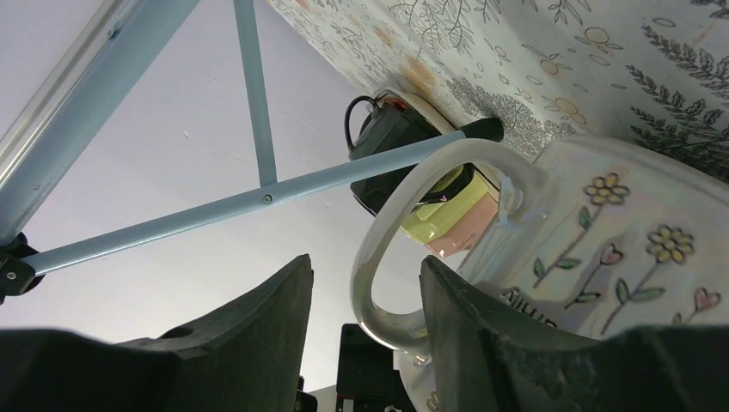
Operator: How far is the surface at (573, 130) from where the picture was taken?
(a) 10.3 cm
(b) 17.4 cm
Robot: (b)
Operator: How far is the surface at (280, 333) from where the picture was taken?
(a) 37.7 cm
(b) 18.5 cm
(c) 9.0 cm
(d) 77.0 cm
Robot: (c)
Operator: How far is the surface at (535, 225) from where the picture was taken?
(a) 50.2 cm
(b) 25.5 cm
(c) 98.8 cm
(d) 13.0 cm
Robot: (d)
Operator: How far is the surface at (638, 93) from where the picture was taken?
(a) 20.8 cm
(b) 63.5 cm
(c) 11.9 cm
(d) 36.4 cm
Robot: (c)
